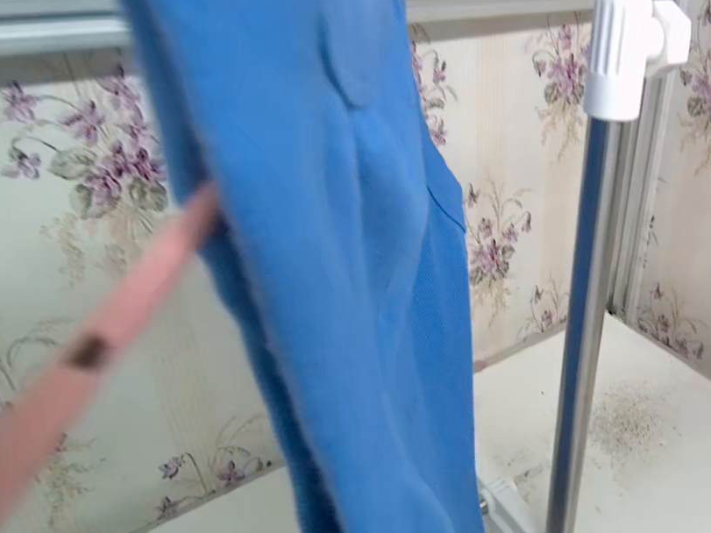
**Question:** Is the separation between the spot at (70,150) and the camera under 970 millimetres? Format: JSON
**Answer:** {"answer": true}

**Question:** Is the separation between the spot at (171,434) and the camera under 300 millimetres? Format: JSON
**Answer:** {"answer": false}

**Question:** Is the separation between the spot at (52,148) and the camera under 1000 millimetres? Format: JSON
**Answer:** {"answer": true}

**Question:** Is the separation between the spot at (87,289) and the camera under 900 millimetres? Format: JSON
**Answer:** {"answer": true}

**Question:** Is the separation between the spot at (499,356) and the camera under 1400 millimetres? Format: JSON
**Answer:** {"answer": true}

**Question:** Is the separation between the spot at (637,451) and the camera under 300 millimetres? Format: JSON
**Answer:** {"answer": false}

